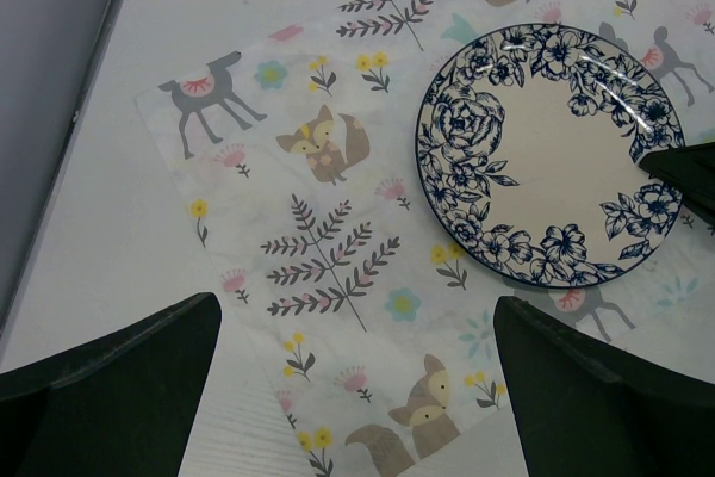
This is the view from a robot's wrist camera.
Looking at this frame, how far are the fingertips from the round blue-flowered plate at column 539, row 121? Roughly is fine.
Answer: 295 mm
